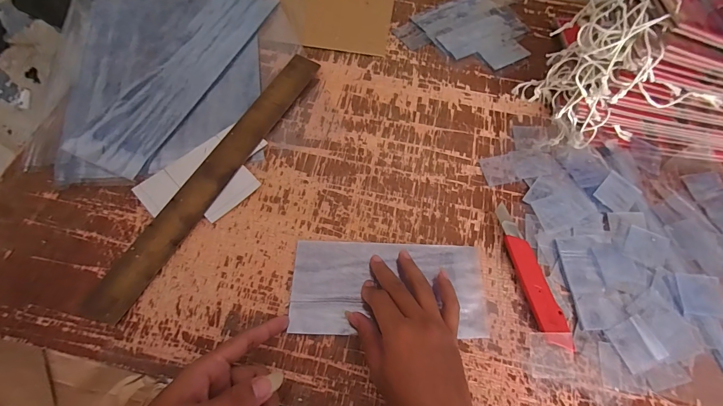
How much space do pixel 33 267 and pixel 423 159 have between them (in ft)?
1.64

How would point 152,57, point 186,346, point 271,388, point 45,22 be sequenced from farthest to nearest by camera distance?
1. point 45,22
2. point 152,57
3. point 186,346
4. point 271,388

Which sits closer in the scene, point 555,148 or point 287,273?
point 287,273

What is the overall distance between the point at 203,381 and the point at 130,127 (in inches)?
14.35

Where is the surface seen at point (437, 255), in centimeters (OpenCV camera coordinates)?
(9.2, 6.4, 39.9)

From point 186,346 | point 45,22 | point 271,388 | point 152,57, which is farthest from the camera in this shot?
point 45,22

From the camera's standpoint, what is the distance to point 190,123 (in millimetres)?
466

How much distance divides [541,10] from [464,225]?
0.50 metres

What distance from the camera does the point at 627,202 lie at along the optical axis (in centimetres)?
42.9

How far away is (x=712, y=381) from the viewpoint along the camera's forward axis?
13.82 inches

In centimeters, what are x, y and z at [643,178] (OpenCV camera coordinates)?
(38.5, -3.3, 44.8)

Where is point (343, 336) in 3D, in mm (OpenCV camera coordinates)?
(-19, 148, 363)

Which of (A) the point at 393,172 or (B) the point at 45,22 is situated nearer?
(A) the point at 393,172

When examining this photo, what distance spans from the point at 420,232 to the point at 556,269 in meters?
0.17

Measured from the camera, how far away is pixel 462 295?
1.250 ft

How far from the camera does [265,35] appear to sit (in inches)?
21.61

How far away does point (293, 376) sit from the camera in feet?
1.13

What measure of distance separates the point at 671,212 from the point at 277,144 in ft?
1.75

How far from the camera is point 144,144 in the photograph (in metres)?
0.45

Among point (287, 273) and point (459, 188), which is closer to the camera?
point (287, 273)

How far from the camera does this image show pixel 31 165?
1.415 ft

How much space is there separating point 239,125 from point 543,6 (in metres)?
0.62

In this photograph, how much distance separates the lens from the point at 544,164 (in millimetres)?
457
